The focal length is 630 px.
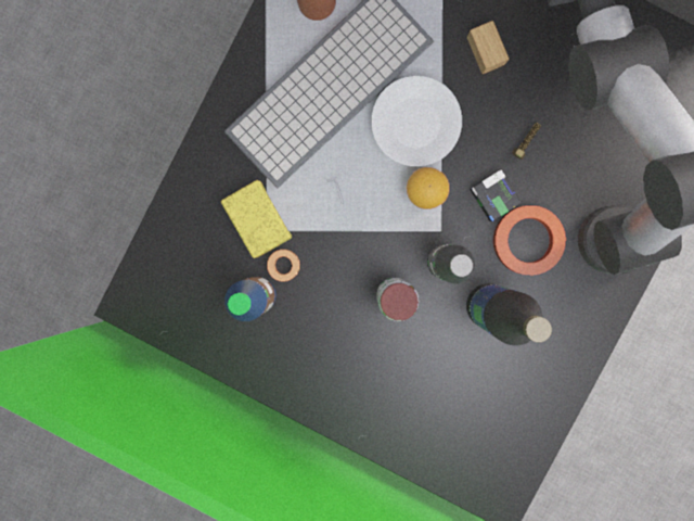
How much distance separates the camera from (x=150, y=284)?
1081mm

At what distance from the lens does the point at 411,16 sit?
1046 mm

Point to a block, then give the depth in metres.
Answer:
[487, 47], 1.026 metres

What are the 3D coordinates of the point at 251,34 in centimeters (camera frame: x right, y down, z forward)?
(-16.2, -38.2, 106.7)

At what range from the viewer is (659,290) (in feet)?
5.950

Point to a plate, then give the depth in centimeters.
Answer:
(416,121), 105.9 centimeters

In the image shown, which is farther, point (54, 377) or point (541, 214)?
point (541, 214)

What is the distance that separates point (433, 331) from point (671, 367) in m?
1.101

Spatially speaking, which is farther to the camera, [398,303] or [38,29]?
[38,29]

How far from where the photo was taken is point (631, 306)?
106.6 centimetres

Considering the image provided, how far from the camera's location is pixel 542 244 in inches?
41.97

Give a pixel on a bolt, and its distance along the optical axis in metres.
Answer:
(526, 141), 1.048 metres

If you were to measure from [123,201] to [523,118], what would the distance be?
4.025ft

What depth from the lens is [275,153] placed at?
1052mm

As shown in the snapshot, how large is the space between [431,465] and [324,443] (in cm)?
19.7

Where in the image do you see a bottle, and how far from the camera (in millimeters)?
(508, 315), 847 millimeters

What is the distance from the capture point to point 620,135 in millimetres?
1059

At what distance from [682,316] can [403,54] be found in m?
1.265

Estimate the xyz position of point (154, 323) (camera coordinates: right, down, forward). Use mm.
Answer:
(-330, 109, 1082)

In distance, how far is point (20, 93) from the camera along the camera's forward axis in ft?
6.022

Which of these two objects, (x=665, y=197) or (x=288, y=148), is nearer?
(x=665, y=197)
